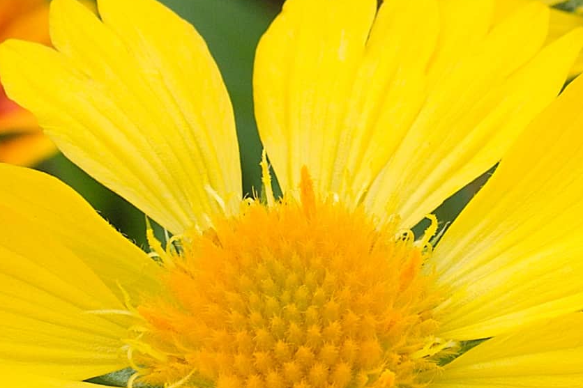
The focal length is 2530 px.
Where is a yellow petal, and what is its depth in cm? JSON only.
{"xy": [399, 90], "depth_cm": 20.4}
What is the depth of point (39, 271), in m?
0.195
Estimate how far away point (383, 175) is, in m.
0.209
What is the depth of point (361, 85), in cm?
20.6
